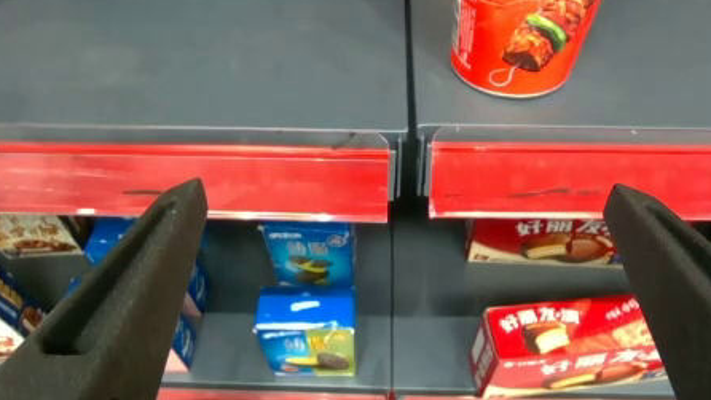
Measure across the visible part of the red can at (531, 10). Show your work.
Actual size ≈ 6.2 cm
Opposite edges: (457, 6), (594, 14)
Size in the image = √((594 − 457)² + (14 − 6)²) = 137 px
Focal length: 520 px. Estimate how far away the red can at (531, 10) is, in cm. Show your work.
Depth = focal length × actual size / size in the image = 520 × 6.2 / 137 = 23.5 cm
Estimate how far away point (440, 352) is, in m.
0.581
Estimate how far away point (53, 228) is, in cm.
63.4
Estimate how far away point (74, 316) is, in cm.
8.1
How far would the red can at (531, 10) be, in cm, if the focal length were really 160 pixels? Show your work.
Depth = focal length × actual size / size in the image = 160 × 6.2 / 137 = 7.2 cm
